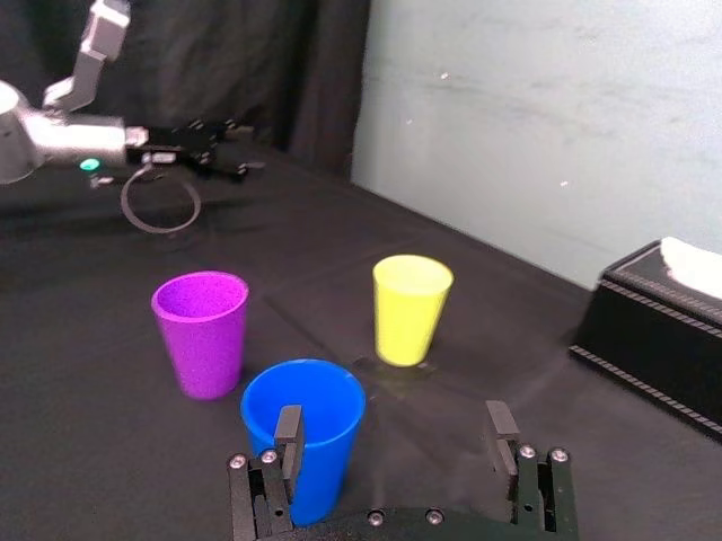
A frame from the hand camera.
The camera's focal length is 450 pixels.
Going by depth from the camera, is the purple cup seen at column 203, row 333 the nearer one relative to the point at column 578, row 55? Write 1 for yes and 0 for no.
1
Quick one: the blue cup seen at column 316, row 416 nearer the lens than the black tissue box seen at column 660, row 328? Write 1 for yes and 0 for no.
1
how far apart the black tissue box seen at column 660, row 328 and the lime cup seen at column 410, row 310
approximately 202mm
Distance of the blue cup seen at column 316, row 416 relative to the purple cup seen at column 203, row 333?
approximately 93mm
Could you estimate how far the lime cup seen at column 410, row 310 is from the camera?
approximately 351mm
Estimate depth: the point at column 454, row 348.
approximately 419mm
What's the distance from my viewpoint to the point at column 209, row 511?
approximately 263mm
